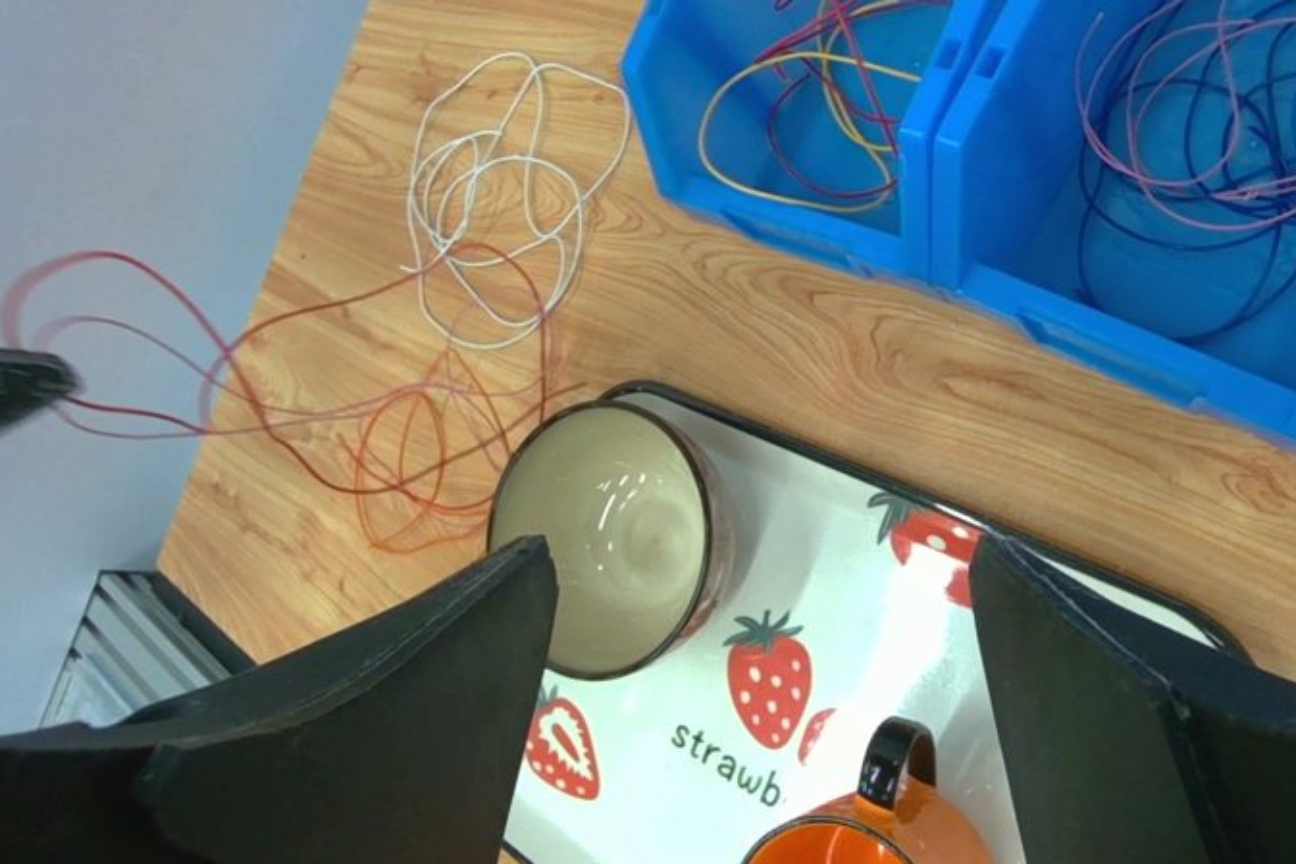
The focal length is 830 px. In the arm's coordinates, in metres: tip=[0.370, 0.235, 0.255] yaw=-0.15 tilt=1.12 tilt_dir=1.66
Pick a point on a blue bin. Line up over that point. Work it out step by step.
Blue bin: pixel (998, 278)
Where the gripper would land: (1014, 588)
Offset right in the image ≈ 0.011 m
Offset up in the image ≈ 0.120 m
Image right, in the arm's axes = (cos(yaw), sin(yaw)) = (cos(-0.15), sin(-0.15)) = (0.989, -0.149)
Image up, in the arm's axes = (-sin(yaw), cos(yaw)) = (0.149, 0.989)
Move = offset right × image right + offset up × image up = 0.011 × (0.989, -0.149) + 0.120 × (0.149, 0.989) = (0.029, 0.117) m
Target = tip + move = (0.370, 0.235) + (0.029, 0.117) = (0.399, 0.352) m
Length of the move = √(0.029² + 0.117²) = 0.121 m
Lined up before the move (within 0.02 m)? 0.121 ≥ 0.02, so no
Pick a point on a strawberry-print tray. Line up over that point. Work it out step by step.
Strawberry-print tray: pixel (692, 751)
Where the gripper would land: (1014, 588)
Offset right in the image ≈ -0.164 m
Offset up in the image ≈ -0.079 m
Image right, in the arm's axes = (cos(yaw), sin(yaw)) = (cos(-0.15), sin(-0.15)) = (0.989, -0.149)
Image up, in the arm's axes = (-sin(yaw), cos(yaw)) = (0.149, 0.989)
Move = offset right × image right + offset up × image up = -0.164 × (0.989, -0.149) + (-0.079) × (0.149, 0.989) = (-0.174, -0.054) m
Target = tip + move = (0.370, 0.235) + (-0.174, -0.054) = (0.196, 0.181) m
Length of the move = √((-0.174)² + (-0.054)²) = 0.182 m
Lined up before the move (within 0.02 m)? 0.182 ≥ 0.02, so no
